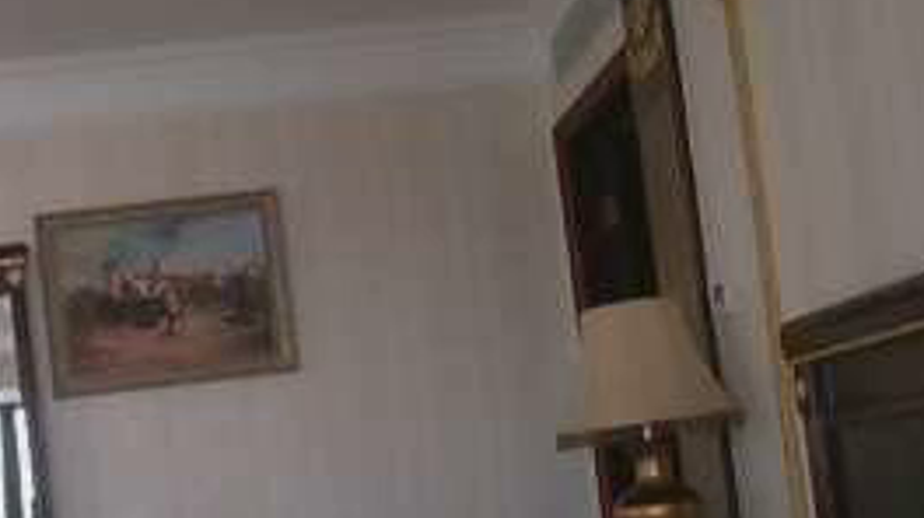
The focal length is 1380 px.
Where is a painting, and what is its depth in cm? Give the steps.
Position in the image: (162, 295)
Opposite edges: (48, 307), (284, 279)
Span in the image = sqrt((284 - 48)^2 + (307 - 279)^2) = 238 px
Physical span: about 78.6 cm
Distance = focal length * physical span / span in the image = 1380 * 78.6 / 238 = 455.7 cm
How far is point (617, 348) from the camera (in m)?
3.260
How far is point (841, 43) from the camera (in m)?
2.627
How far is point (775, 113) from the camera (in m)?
2.958
